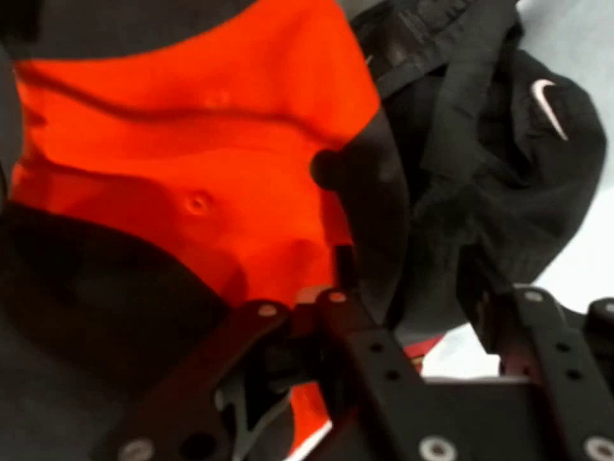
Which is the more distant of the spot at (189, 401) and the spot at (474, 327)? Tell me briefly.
The spot at (474, 327) lies farther out.
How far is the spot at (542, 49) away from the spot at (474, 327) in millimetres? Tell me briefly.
Around 169 millimeters, point to point.
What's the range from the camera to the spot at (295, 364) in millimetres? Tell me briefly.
Approximately 118 millimeters.
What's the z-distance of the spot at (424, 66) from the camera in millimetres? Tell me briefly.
About 219 millimeters.
